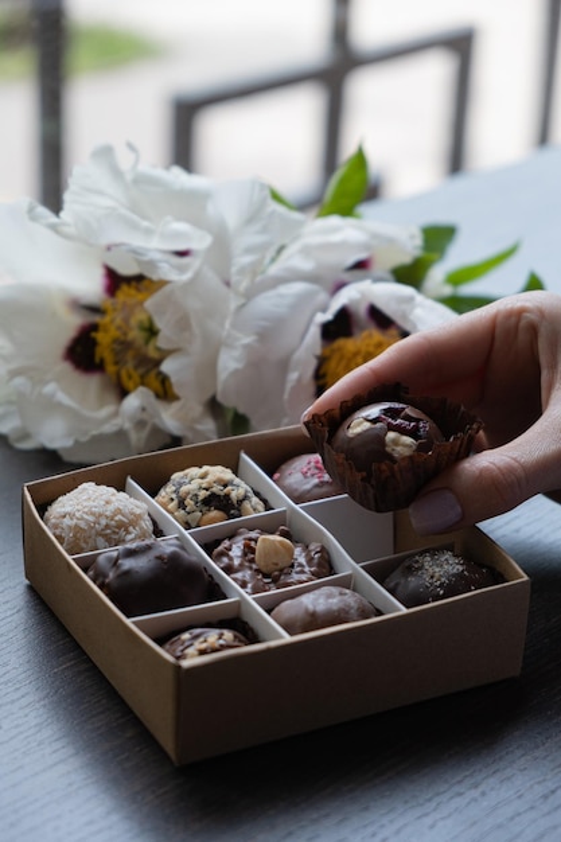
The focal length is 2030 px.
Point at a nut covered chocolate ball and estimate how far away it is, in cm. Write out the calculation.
Position in the image: (385, 435)
Endpoints: (331, 441), (436, 427)
Apparent span = sqrt((436 - 331)^2 + (441 - 427)^2) = 106 px
Actual span ≈ 3.1 cm
Depth = focal length * actual span / apparent span = 2030 * 3.1 / 106 = 59.4 cm
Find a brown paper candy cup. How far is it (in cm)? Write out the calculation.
Position in the image: (406, 468)
Endpoints: (324, 464), (480, 428)
Apparent span = sqrt((480 - 324)^2 + (464 - 428)^2) = 160 px
Actual span ≈ 4.7 cm
Depth = focal length * actual span / apparent span = 2030 * 4.7 / 160 = 59.6 cm
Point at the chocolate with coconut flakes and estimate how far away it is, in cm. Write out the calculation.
Position in the image: (437, 577)
Endpoints: (382, 583), (498, 572)
Apparent span = sqrt((498 - 382)^2 + (583 - 572)^2) = 117 px
Actual span ≈ 3.4 cm
Depth = focal length * actual span / apparent span = 2030 * 3.4 / 117 = 59.0 cm
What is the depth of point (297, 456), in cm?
67.0
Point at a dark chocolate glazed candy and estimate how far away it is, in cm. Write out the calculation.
Position in the image: (152, 577)
Endpoints: (88, 572), (215, 584)
Apparent span = sqrt((215 - 88)^2 + (584 - 572)^2) = 128 px
Actual span ≈ 3.7 cm
Depth = focal length * actual span / apparent span = 2030 * 3.7 / 128 = 58.7 cm
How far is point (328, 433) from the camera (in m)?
0.609
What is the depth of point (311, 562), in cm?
60.5
